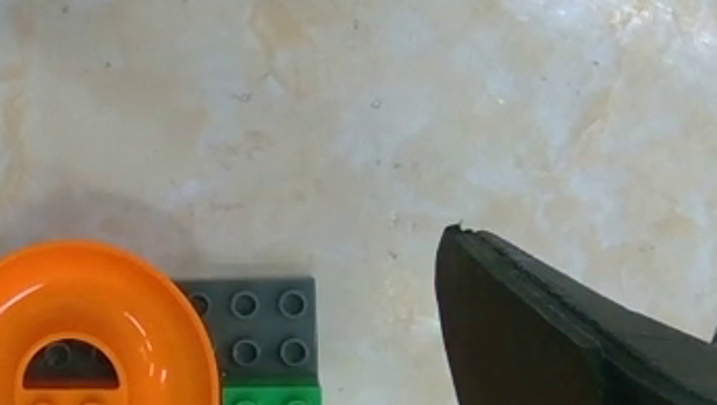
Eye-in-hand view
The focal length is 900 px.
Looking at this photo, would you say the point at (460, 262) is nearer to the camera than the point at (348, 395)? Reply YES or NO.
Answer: YES
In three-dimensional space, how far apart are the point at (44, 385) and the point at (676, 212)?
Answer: about 219 millimetres
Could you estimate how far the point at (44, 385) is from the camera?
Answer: about 281 millimetres
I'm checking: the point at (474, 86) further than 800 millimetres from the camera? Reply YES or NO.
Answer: NO
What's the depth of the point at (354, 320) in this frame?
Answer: about 319 millimetres
